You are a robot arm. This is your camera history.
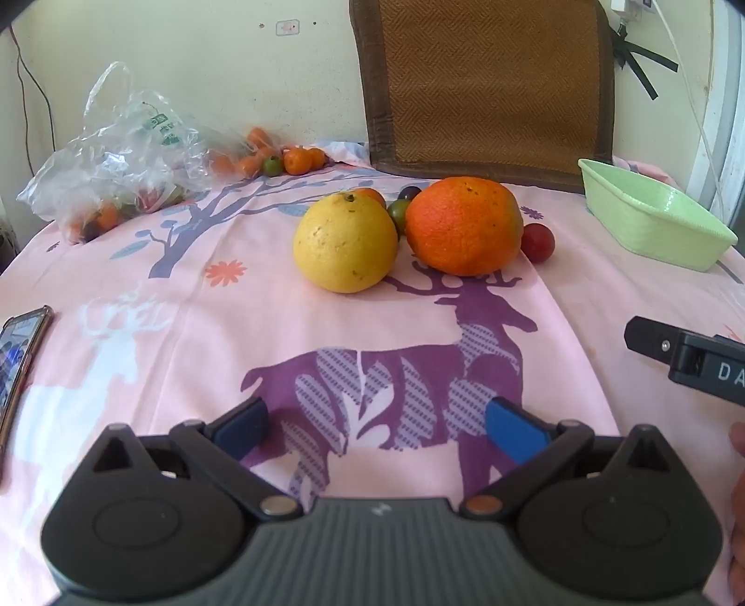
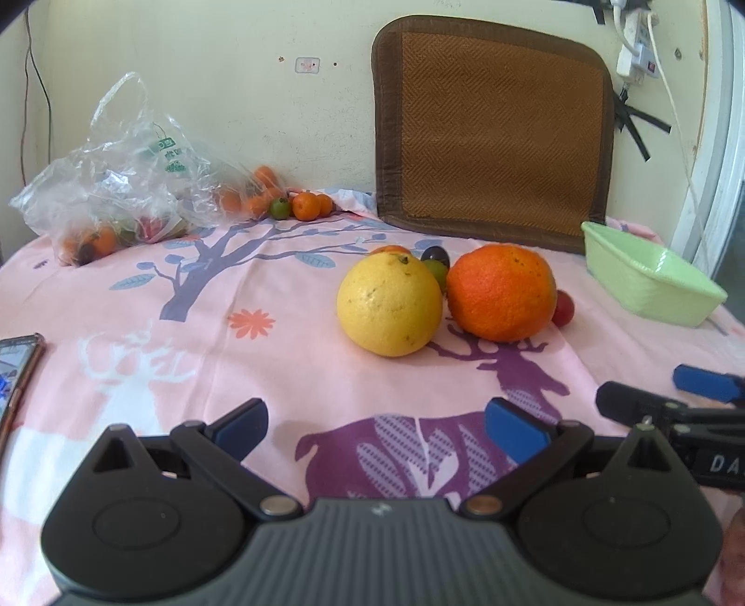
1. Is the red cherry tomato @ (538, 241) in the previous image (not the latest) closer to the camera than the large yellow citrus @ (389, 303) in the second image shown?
no
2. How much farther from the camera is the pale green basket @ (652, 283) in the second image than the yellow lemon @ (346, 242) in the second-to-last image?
75 mm
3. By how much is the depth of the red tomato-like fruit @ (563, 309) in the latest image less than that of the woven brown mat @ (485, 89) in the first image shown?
145 mm
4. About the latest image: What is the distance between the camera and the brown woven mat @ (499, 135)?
435 mm
